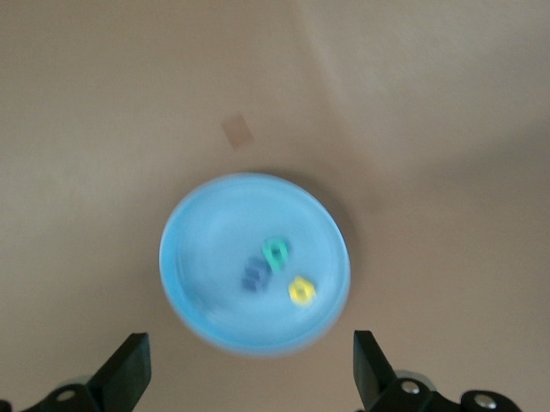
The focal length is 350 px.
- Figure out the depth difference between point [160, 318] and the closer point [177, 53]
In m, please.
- Seen from the camera, point [160, 318] lies further off than point [177, 53] by about 0.08 meters.
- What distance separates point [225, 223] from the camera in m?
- Looking through the camera, point [225, 223] is about 0.36 meters away.
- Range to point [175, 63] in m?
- Point [175, 63] is at a depth of 0.33 meters.
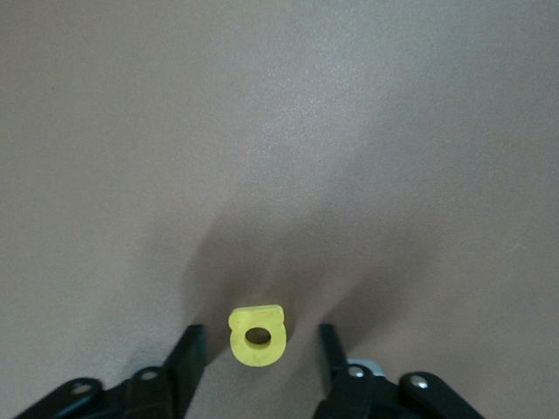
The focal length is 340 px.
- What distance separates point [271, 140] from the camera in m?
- Looking through the camera, point [271, 140] is about 0.15 meters away.
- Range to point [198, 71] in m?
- Point [198, 71] is at a depth of 0.15 meters.
